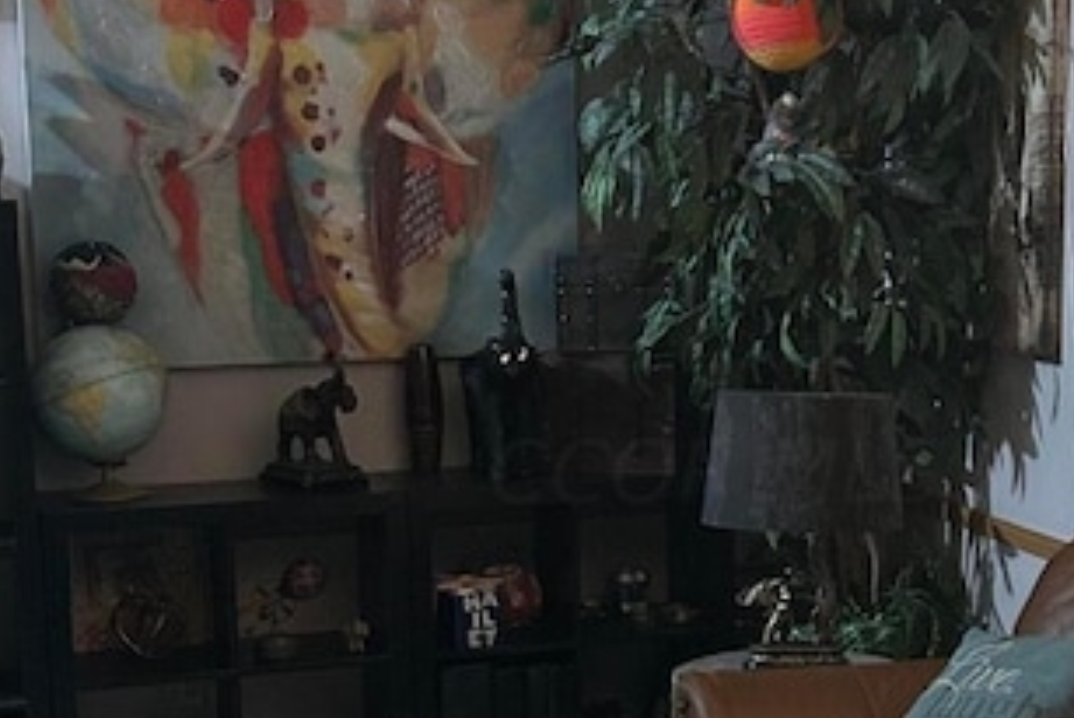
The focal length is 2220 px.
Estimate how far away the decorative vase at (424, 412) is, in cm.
525.0
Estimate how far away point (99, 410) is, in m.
4.94
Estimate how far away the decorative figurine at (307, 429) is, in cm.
512.1
